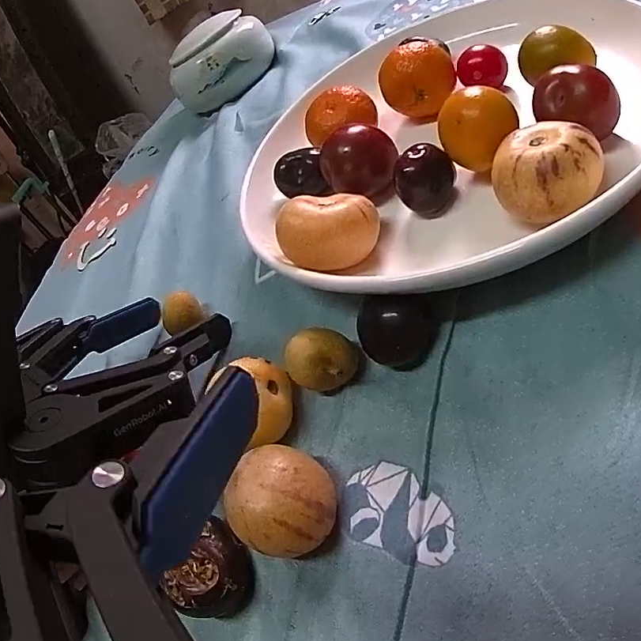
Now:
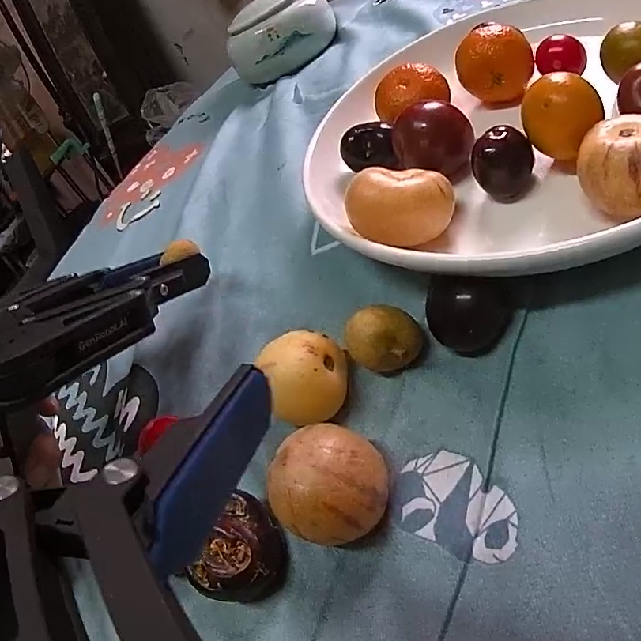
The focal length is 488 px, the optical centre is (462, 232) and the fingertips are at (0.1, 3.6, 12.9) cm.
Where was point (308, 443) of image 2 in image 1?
[255, 464]
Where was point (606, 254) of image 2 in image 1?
[525, 262]
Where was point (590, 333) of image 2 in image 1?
[513, 341]
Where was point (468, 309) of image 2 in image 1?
[395, 327]
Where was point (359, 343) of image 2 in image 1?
[296, 366]
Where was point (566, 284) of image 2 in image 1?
[489, 293]
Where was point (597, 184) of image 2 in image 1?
[509, 195]
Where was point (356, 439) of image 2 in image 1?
[300, 457]
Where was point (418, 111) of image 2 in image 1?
[341, 135]
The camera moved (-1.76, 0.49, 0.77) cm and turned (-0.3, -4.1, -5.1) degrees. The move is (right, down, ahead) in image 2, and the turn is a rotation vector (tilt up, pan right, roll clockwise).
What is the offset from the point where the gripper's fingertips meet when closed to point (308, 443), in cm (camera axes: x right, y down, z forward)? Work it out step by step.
In image 1: (255, 464)
Lens distortion: too large to triangulate
Estimated depth ≈ 13.8 cm
Right of the camera ≈ -4.8 cm
Down from the camera ≈ 6.7 cm
From the fingertips = (right, down, depth) − fingertips = (-4.8, 6.7, 13.8) − (0.1, 3.6, 12.9) = (-4.9, 3.1, 0.9) cm
Would the fingertips close on that exact spot? no
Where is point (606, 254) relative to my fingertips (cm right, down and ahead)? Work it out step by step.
In image 1: (525, 262)
Lens distortion: too large to triangulate
Estimated depth ≈ 15.4 cm
Right of the camera ≈ 4.7 cm
Down from the camera ≈ 0.7 cm
From the fingertips = (right, down, depth) − fingertips = (4.7, 0.7, 15.4) − (0.1, 3.6, 12.9) = (4.6, -2.9, 2.5) cm
Would the fingertips close on that exact spot? no
